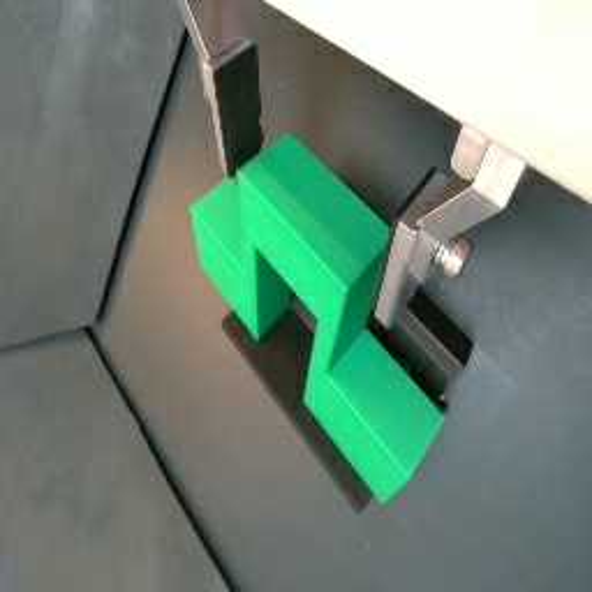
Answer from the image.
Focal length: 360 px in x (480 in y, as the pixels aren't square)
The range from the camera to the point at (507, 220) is 7 in.
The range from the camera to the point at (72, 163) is 12 in.
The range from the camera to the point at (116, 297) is 14 in.
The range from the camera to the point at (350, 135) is 9 in.
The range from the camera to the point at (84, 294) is 14 in.
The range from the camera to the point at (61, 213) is 13 in.
